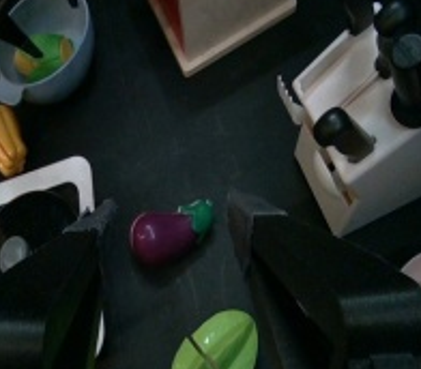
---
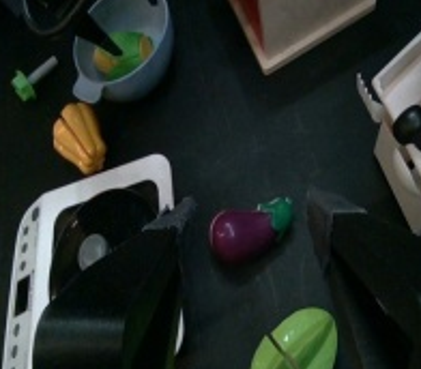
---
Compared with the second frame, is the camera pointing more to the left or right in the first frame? Right
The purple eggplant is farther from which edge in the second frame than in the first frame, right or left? Left
